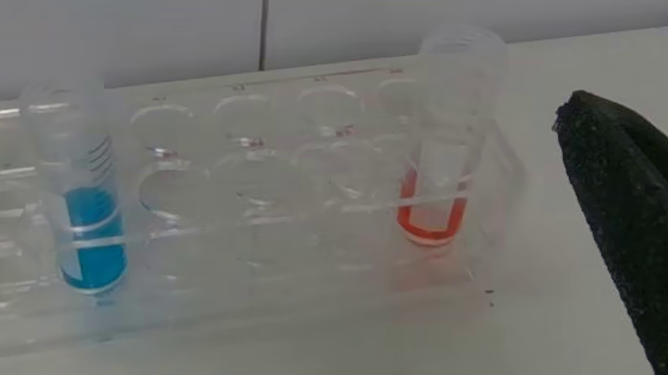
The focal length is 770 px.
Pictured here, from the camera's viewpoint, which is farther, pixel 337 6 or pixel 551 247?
pixel 337 6

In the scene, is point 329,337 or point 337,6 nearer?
point 329,337

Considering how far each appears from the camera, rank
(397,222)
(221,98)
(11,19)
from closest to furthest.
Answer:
1. (397,222)
2. (11,19)
3. (221,98)

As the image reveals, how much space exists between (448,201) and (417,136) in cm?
3.3

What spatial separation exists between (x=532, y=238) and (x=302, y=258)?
0.123m

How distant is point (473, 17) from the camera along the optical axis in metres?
0.508

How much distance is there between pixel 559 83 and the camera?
0.512 m

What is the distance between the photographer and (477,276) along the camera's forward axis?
392 mm

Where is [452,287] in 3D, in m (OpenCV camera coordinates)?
(0.054, 0.047, 0.385)

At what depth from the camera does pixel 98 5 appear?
16.10 inches

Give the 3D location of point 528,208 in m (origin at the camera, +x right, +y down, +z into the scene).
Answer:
(0.099, 0.010, 0.429)

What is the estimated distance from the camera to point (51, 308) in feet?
1.085

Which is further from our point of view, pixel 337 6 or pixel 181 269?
pixel 337 6

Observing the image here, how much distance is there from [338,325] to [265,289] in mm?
37

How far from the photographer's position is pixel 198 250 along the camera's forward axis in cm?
36.6

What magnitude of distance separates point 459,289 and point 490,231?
0.044 meters

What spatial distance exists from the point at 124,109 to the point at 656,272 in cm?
37.5

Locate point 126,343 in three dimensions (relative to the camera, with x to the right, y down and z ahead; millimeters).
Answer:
(-93, 70, 340)

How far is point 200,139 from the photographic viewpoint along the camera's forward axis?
0.421 m

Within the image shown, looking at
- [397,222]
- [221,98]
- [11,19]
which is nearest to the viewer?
[397,222]

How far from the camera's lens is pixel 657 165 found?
0.352ft

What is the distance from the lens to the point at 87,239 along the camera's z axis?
0.285 metres

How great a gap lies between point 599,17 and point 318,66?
194mm
